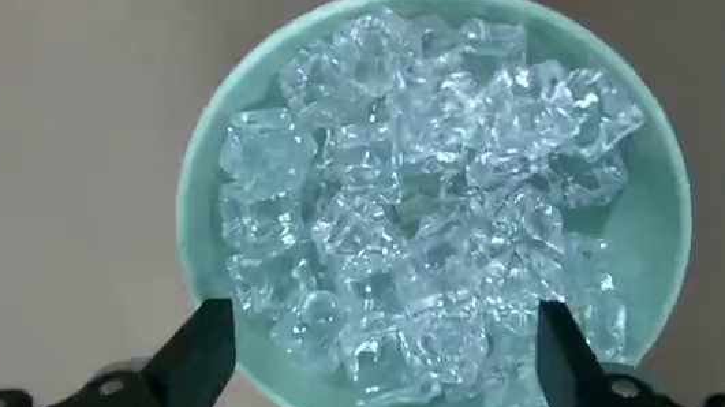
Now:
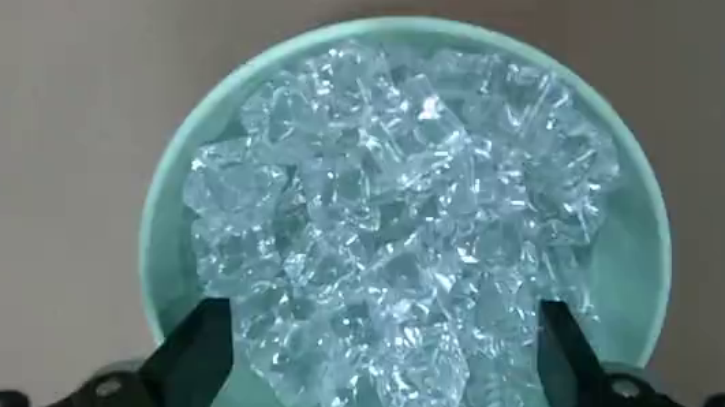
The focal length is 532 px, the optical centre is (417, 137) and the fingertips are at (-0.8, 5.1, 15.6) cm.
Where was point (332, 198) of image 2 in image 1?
[361, 166]
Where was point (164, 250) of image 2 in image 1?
[202, 214]
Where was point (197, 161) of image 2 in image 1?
[232, 128]
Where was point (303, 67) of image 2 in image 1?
[335, 32]
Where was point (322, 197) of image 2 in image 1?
[351, 165]
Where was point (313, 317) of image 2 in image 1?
[337, 283]
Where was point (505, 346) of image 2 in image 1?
[530, 315]
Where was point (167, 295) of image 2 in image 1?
[202, 259]
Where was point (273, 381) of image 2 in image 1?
[291, 349]
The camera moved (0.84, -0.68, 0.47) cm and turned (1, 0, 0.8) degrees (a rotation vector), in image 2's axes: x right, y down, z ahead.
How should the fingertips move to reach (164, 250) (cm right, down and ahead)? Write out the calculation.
In image 1: (202, 214)
Lens distortion: small
Corrected for the turn = (202, 214) rotated by (-1, 0, -0.8) degrees = (203, 227)
Parallax in x = 203 - 164 = 39 px
Pixels from centre = 203 - 417 = -214 px
Depth = (focal length * move right - pixels from centre * move ahead) / parallax = (532 * 0.84 - (-214) * 0.47) / 39 = (446.88 - (-100.58)) / 39 = 547.46 / 39 = 14.0 cm
Right of the camera = (x - centre x) * depth / focal length = (164 - 417) * 14.0 / 532 = -6.7 cm
Down from the camera = (y - centre y) * depth / focal length = (250 - 137) * 14.0 / 532 = 3.0 cm
From the fingertips = (right, down, depth) - fingertips = (-6.7, 3.0, 14.0) - (-0.8, 5.1, 15.6) = (-5.9, -2.1, -1.6) cm
If I closed now, would that point be between the fingertips? no
